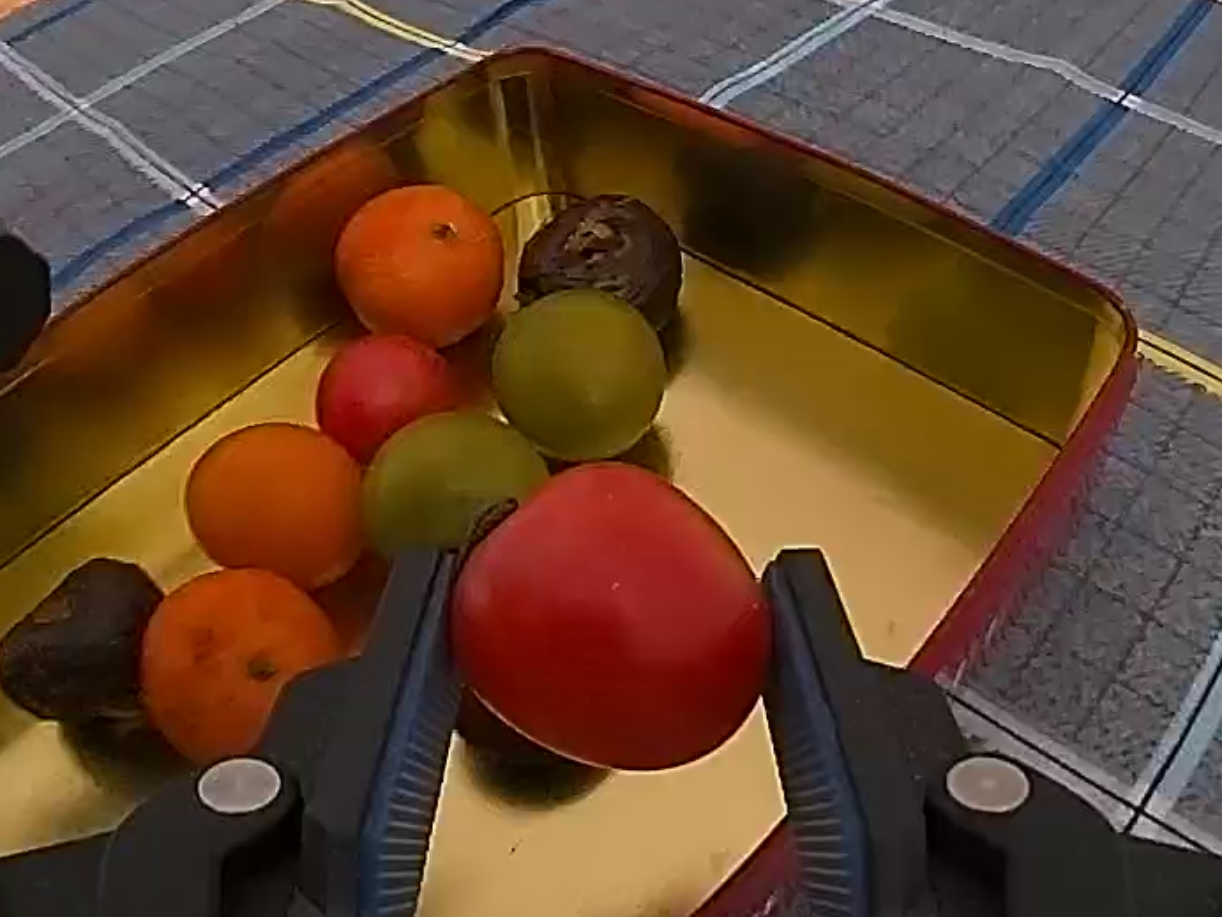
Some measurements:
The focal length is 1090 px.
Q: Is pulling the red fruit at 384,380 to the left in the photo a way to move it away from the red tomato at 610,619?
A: Yes.
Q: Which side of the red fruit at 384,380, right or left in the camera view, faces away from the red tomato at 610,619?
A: Left.
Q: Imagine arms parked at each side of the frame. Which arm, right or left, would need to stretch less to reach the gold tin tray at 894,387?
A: Right.
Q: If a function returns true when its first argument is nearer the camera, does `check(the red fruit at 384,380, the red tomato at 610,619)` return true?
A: No.
